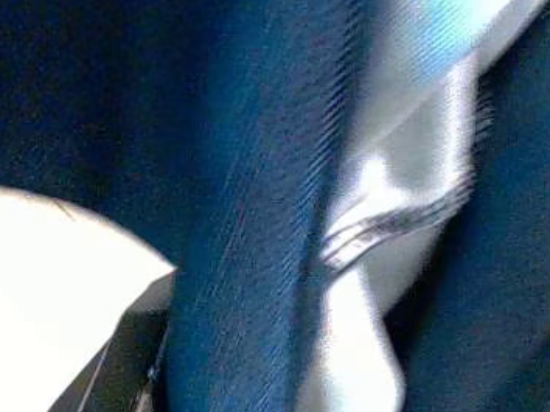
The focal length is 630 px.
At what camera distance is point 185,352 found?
0.082m

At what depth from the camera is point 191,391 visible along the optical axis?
8.2 cm

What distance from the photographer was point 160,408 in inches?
3.14

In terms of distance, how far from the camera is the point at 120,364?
8.3cm
